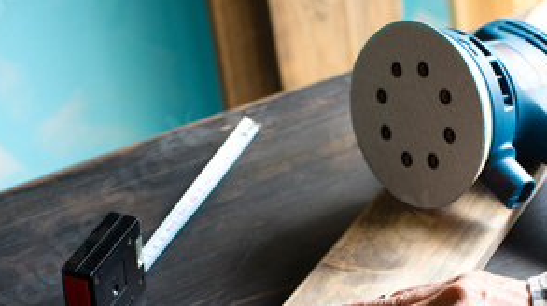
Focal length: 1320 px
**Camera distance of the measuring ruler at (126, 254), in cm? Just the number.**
84.0

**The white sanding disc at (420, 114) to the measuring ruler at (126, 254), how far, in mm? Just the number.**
217

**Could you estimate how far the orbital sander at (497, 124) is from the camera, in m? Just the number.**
0.874

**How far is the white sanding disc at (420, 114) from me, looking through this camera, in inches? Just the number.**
34.8

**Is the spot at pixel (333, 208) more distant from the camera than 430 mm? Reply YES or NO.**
YES

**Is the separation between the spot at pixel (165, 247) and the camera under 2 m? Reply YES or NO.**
YES

